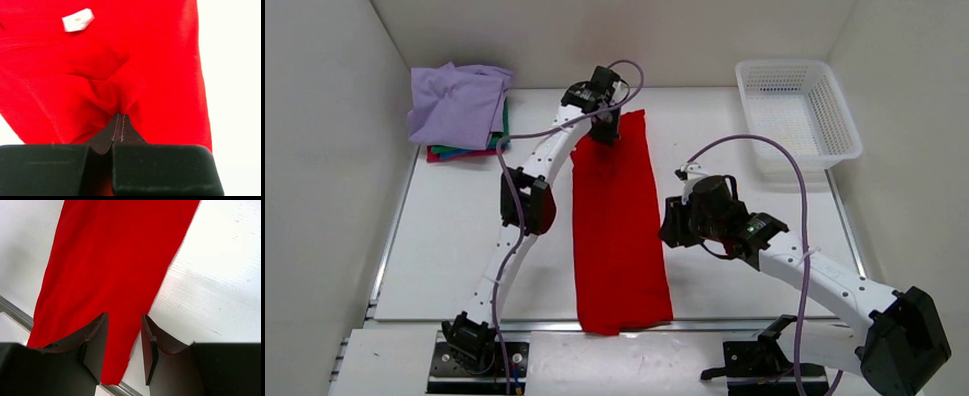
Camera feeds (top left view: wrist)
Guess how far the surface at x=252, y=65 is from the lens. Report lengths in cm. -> The camera is 18.8 cm from the surface at x=252, y=65.
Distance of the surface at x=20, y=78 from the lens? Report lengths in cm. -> Looks like 15.0 cm.
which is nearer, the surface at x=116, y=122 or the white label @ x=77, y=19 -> The surface at x=116, y=122 is closer.
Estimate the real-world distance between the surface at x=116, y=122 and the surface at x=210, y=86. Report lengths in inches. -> Around 5.2 in, point to point.
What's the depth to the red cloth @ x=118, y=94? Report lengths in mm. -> Roughly 154 mm.
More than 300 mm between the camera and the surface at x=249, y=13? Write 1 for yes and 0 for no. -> 0
